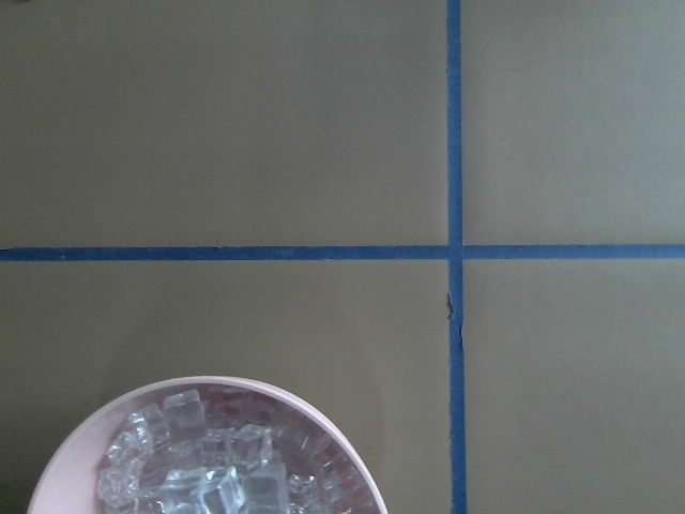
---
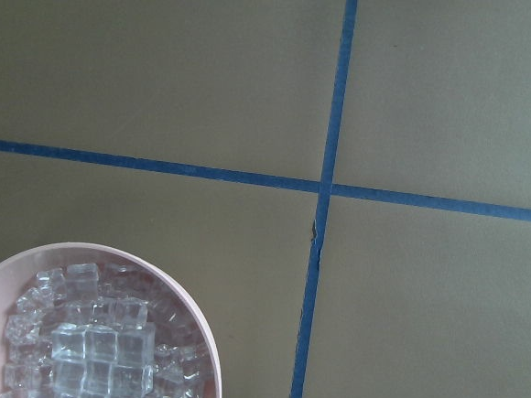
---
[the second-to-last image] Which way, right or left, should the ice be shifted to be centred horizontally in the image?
Right.
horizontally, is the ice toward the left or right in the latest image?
Left.
